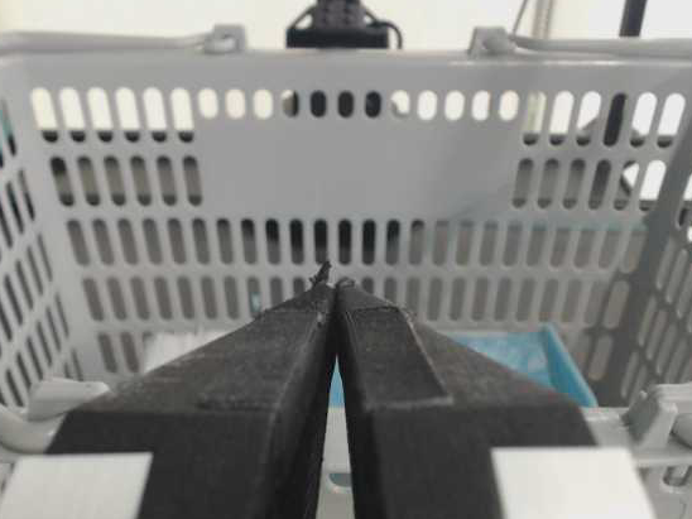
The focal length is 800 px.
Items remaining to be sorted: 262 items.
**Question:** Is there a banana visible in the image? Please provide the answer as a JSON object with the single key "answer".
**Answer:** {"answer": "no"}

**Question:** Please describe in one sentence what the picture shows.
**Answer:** The picture shows two dark gripper fingers extending over a grey plastic basket with slotted sides, with a light blue item and a whitish item visible inside it.

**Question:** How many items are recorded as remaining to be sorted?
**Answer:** There are 262 items remaining to be sorted.

**Question:** What's the z-distance of the point located at (524, 354) from the camera?
**Answer:** 48.0 centimetres.

